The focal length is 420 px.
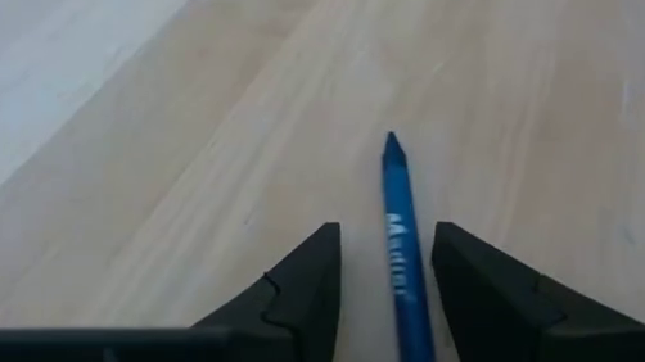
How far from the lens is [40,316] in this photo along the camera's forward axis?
101mm

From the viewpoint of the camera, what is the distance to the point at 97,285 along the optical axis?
0.103 metres

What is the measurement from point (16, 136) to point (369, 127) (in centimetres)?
9.9

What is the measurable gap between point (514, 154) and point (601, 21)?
0.208 ft

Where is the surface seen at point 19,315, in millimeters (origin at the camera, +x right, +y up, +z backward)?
(-70, -31, -102)

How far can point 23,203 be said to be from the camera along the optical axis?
11.2cm

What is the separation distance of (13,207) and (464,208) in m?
0.116

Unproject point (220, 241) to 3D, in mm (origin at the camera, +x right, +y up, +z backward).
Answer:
(-25, -15, -105)

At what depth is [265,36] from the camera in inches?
5.16

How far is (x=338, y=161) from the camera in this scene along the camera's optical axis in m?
0.112

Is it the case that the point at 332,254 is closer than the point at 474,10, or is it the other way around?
the point at 332,254

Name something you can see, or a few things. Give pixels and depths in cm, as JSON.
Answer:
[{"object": "blue pen", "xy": [402, 272], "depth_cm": 9.4}]

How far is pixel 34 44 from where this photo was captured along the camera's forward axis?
0.136 metres

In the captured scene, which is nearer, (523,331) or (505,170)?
(523,331)

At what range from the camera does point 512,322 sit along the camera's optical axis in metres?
0.065

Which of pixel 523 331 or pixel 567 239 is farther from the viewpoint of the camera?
pixel 567 239

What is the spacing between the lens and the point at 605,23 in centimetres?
12.7

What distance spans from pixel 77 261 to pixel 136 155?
30 mm
